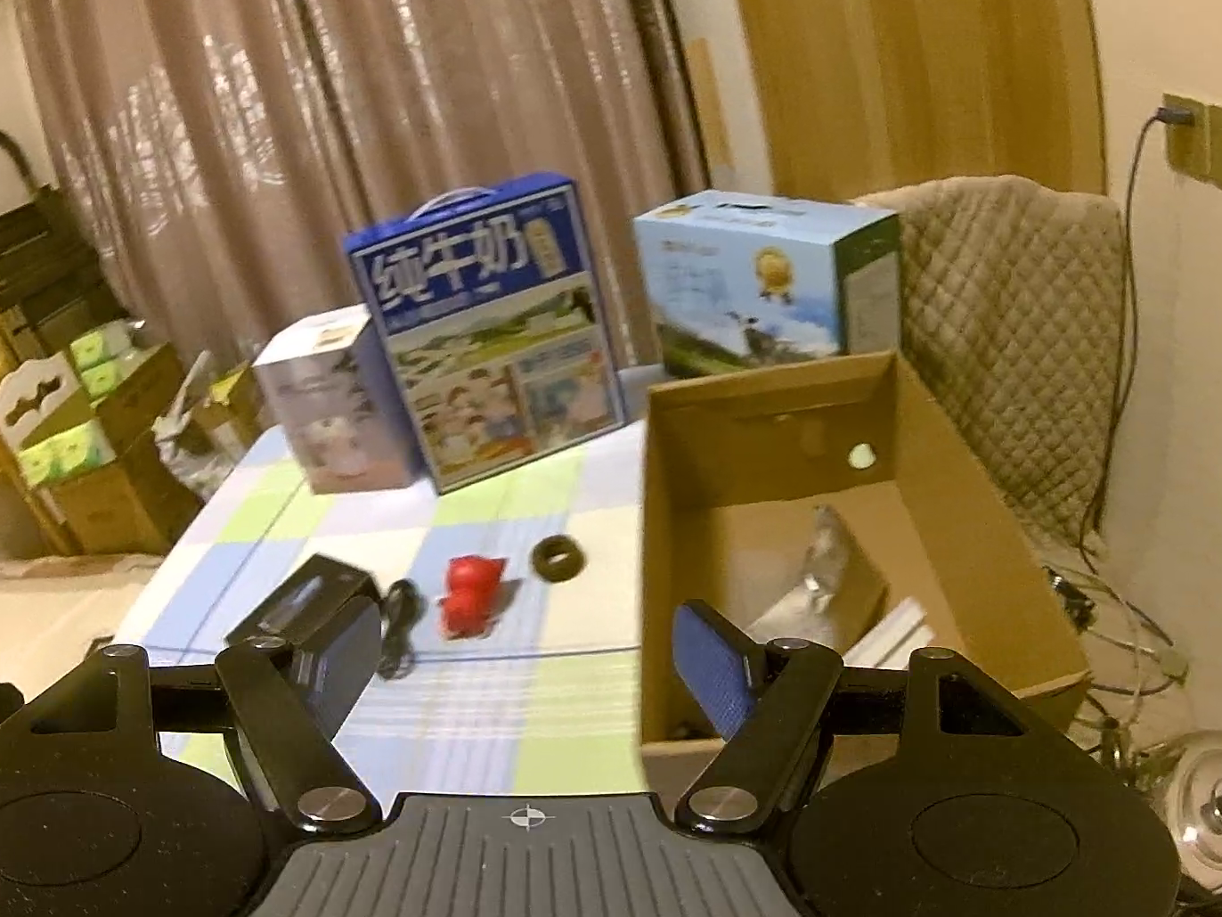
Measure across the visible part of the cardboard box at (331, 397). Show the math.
Physical size ≈ 20.7 cm
Endpoints: (303, 319), (365, 490)
Size in the image = √((365 − 303)² + (490 − 319)²) = 182 px
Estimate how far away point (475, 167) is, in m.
1.52
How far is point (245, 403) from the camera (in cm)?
130.7
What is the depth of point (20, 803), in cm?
4.5
